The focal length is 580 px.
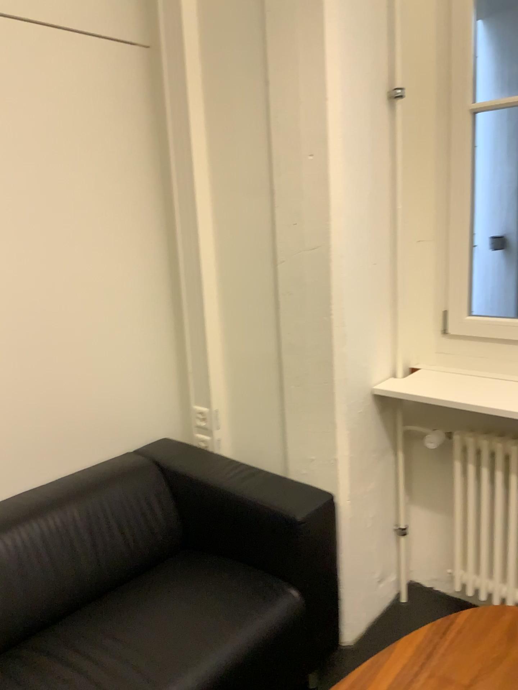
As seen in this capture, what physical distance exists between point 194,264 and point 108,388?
0.56 meters

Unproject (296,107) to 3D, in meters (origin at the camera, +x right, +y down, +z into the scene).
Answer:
(0.12, -0.71, 1.78)

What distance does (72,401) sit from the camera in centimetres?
204

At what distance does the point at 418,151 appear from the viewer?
2.00 m

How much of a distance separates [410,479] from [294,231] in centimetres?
104

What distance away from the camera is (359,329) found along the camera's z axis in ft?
6.11

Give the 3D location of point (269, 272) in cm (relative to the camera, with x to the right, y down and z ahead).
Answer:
(4, -23, 201)

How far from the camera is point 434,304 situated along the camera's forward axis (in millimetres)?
2184

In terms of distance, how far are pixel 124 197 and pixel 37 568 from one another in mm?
1278

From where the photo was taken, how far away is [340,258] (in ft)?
5.88

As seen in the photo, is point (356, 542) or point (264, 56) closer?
point (264, 56)

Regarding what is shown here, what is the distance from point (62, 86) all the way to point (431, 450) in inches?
72.4

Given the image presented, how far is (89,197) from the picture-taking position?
201cm

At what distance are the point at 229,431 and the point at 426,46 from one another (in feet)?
5.14

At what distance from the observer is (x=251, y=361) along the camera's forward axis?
2.15 metres

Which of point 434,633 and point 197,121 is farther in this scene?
point 197,121

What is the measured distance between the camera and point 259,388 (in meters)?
2.15

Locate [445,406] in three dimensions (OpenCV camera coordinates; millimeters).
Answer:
(615, 229, 1893)

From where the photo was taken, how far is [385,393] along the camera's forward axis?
199cm

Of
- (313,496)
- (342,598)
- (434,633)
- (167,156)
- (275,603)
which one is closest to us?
(434,633)

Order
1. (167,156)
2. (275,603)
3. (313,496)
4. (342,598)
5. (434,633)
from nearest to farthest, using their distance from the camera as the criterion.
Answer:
(434,633) → (275,603) → (313,496) → (342,598) → (167,156)

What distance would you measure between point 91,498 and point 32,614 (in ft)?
1.23

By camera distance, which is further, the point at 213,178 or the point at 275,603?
the point at 213,178
